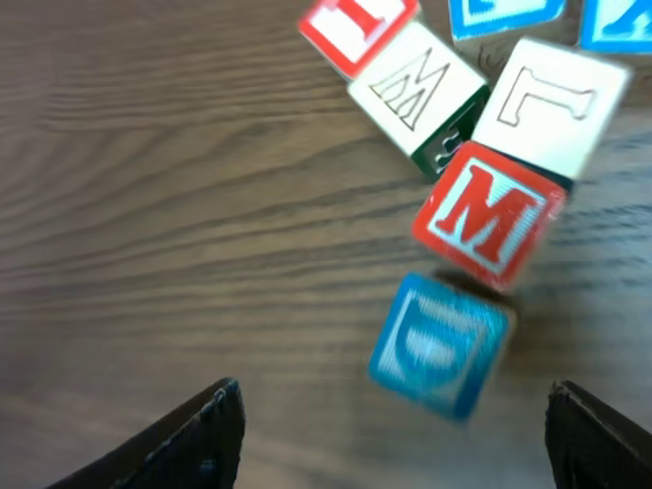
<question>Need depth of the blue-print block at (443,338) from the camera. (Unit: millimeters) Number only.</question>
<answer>113</answer>
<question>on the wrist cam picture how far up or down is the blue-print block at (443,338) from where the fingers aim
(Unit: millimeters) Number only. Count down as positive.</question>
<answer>-2</answer>
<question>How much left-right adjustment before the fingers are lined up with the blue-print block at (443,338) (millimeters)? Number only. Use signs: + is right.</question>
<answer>13</answer>
